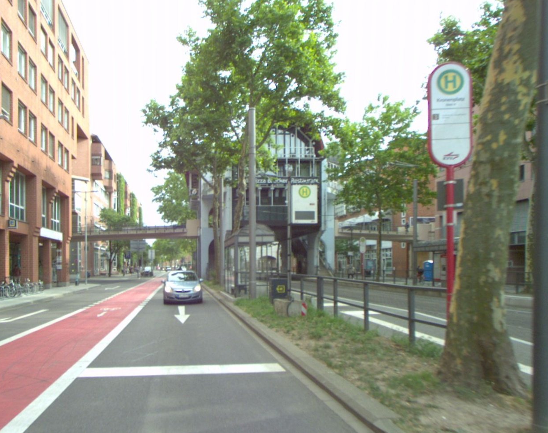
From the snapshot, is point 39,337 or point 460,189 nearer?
point 460,189

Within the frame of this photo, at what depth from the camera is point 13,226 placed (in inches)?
776

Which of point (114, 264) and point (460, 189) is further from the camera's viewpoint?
point (114, 264)

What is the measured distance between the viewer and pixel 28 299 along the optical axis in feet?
60.4

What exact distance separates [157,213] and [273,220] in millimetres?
27619

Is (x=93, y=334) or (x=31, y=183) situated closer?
(x=93, y=334)

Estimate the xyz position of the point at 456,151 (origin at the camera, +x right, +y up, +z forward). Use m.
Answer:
(2.22, 0.78, 6.01)

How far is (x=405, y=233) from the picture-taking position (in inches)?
1979

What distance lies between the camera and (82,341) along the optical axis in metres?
8.45

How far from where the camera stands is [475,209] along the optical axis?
4.84m

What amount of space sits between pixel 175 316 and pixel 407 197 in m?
24.0

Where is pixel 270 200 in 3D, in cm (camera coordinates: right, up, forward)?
(-81, 142, 4046)

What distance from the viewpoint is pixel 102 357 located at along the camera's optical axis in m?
6.83

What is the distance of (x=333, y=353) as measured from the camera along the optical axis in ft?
22.8

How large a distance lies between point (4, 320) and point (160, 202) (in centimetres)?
4979

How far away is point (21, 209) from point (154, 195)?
39.9m

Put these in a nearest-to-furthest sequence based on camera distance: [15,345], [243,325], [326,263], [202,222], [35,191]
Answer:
[15,345] < [243,325] < [35,191] < [202,222] < [326,263]

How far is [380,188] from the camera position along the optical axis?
38.2 meters

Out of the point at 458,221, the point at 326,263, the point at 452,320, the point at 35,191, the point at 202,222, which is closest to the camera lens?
the point at 452,320

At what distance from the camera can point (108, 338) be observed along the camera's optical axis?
878 centimetres

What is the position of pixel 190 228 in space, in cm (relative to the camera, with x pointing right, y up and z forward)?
(-974, -129, 4495)

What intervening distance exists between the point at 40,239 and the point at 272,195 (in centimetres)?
2125

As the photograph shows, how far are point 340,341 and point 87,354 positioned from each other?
4864mm
